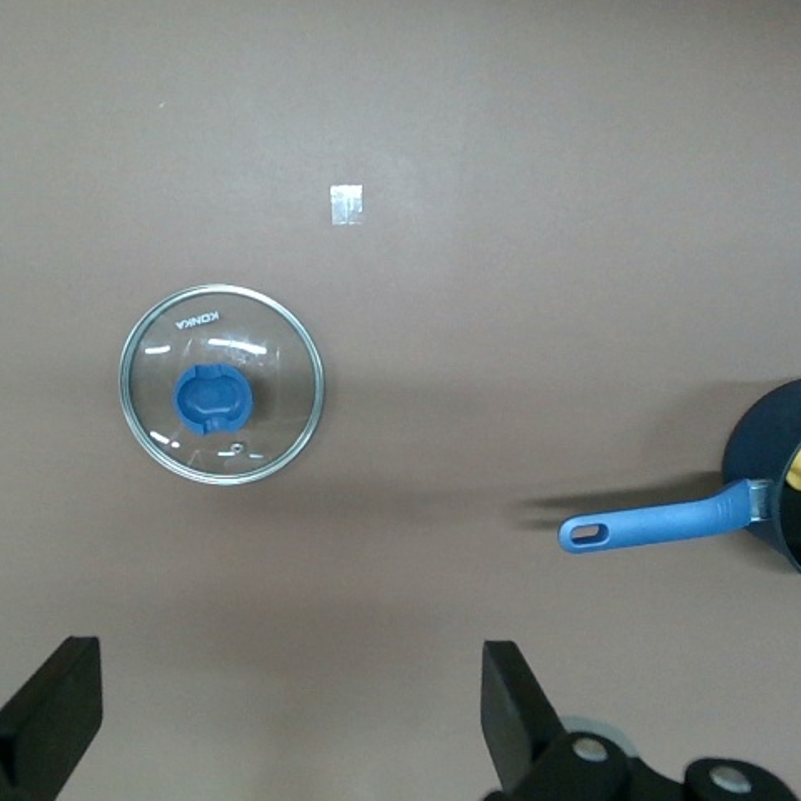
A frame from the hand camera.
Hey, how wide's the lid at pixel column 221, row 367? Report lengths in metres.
0.171 metres

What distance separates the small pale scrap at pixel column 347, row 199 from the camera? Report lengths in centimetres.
51.5 centimetres

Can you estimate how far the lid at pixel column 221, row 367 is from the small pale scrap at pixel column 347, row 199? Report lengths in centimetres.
16.8 centimetres

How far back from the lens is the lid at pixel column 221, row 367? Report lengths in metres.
0.497 metres

